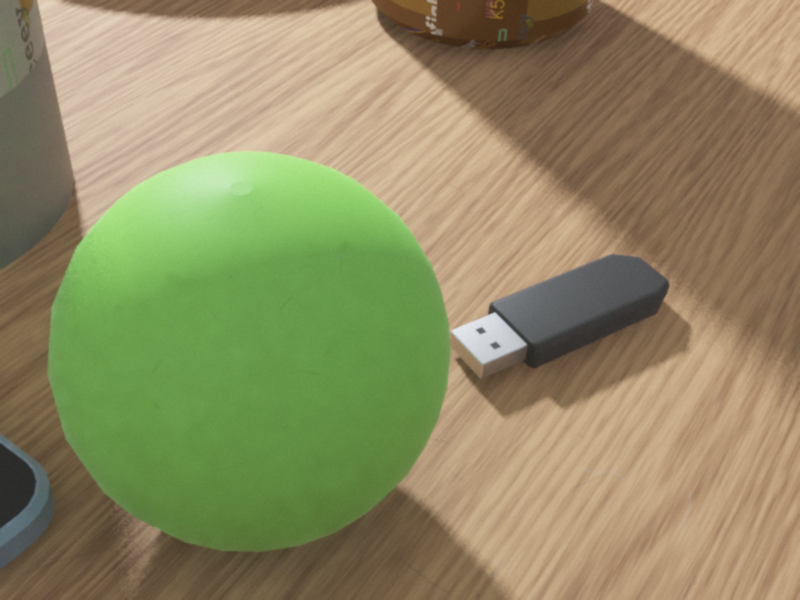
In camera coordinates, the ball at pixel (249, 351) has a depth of 141 mm.
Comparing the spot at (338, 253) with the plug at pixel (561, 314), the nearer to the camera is the spot at (338, 253).
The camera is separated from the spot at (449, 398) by 213 mm.
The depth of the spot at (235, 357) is 141 mm.
